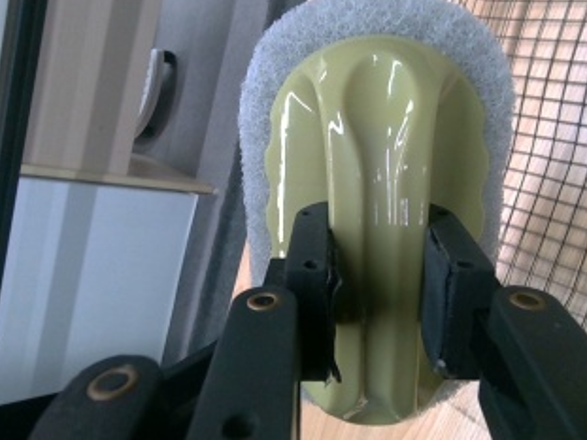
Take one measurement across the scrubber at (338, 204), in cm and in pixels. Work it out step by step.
Actual size ≈ 7.5 cm
Endpoints: (246, 199), (498, 215)
Size in the image = √((498 − 246)² + (215 − 199)²) = 253 px
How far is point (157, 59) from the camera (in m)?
1.671
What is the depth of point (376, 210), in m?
0.090
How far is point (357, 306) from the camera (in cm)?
9.3
